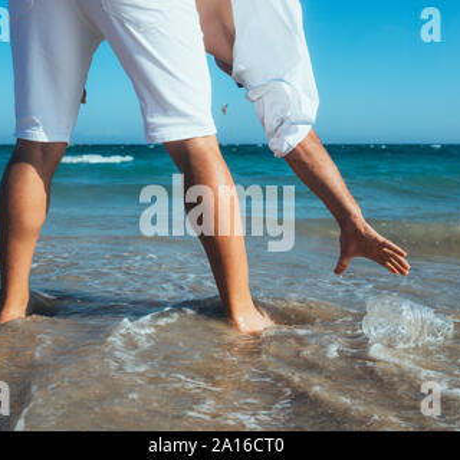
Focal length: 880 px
The physical width of the clear plastic bottle at (404, 322) comes out to 0.1 m.
